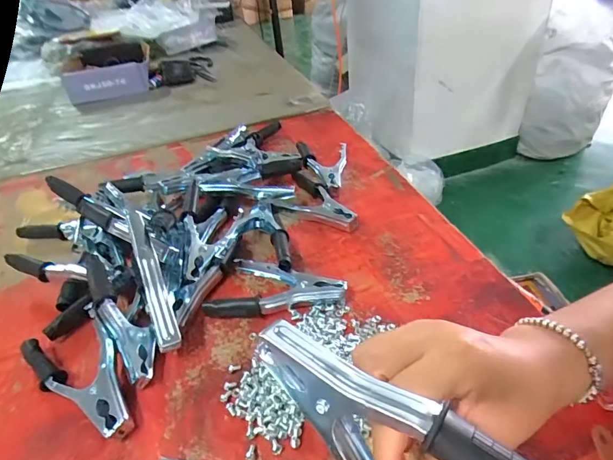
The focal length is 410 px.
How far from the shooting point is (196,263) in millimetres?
473

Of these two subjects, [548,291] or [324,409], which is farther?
[548,291]

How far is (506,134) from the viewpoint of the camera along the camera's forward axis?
2.331m

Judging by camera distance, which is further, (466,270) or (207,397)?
(466,270)

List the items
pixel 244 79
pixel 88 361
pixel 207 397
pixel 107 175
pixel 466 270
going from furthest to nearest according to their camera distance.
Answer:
pixel 244 79 > pixel 107 175 > pixel 466 270 > pixel 88 361 > pixel 207 397

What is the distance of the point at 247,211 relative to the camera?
59.0 cm

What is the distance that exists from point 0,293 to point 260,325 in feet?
1.074

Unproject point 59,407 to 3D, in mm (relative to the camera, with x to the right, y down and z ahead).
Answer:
(-224, 161, 370)

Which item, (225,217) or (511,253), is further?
(511,253)

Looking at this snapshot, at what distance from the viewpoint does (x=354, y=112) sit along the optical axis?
1523 mm

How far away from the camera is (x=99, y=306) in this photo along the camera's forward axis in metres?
0.402

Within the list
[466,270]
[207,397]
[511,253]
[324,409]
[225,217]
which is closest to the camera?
[324,409]

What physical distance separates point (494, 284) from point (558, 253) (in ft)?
4.723

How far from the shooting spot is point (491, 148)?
7.035 ft

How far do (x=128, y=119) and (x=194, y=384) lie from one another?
744mm

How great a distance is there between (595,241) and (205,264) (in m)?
1.460

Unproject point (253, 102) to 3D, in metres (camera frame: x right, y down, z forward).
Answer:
(-0.120, -0.286, 0.913)

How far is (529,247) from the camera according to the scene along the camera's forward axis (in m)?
1.655

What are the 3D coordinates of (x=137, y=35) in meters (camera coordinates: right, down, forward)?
(-0.543, -0.623, 1.309)

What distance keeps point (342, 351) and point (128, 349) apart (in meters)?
0.200

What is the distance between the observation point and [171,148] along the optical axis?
78.6cm

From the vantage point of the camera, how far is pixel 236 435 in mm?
334

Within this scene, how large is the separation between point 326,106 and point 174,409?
690mm
